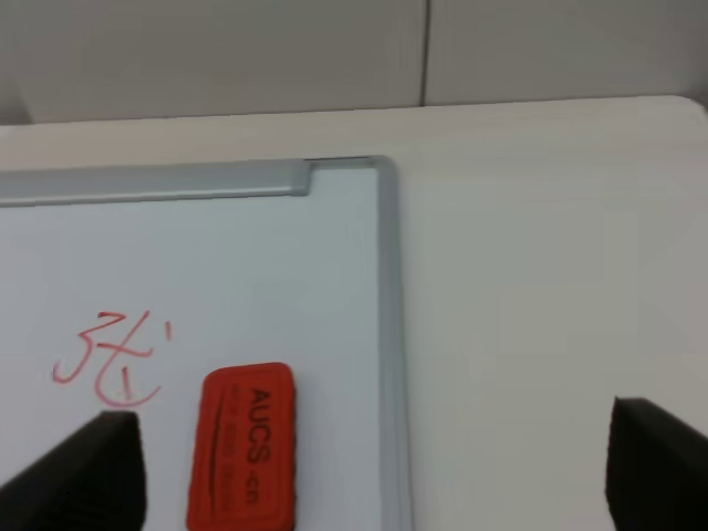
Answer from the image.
How far would the fingers have to move in a straight line to touch the eraser?
Answer:
Around 28.1 centimeters
tcp to the scribble along the approach axis, how far
Answer:
Around 31.2 centimeters
Does the scribble appear on the right-hand side relative to the gripper?
Answer:
No
